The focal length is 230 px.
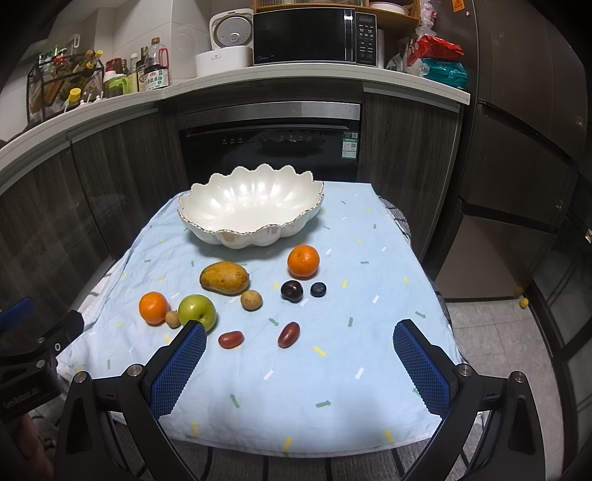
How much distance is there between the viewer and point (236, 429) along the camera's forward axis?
16.7 centimetres

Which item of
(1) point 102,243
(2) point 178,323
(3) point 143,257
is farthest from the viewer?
(1) point 102,243

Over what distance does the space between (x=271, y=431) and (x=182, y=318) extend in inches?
6.18

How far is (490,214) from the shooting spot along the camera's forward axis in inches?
21.96

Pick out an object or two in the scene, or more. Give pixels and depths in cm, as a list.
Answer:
- mango [224,278]: 29.1 cm
- white scalloped bowl [251,211]: 47.4 cm
- blueberry [318,289]: 30.0 cm
- green apple [197,312]: 23.6 cm
- light blue cloth [315,370]: 22.0 cm
- dark plum [292,291]: 28.8 cm

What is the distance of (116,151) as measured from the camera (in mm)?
407

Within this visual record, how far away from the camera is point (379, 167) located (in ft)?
2.110

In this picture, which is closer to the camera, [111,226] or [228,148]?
[111,226]

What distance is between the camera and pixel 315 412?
0.600 ft

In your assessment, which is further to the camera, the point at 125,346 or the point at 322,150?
the point at 322,150

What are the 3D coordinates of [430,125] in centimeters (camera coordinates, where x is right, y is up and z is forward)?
(39.5, 38.7, 52.2)

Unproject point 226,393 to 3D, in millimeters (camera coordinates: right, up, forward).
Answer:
(-75, -144, 196)

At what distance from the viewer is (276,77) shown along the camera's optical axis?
478mm

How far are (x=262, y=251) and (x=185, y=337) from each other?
29.5cm

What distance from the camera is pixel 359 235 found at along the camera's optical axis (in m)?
0.406

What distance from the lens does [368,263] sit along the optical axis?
0.347 metres

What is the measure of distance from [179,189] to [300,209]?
55.6 centimetres

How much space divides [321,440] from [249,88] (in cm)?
75.9
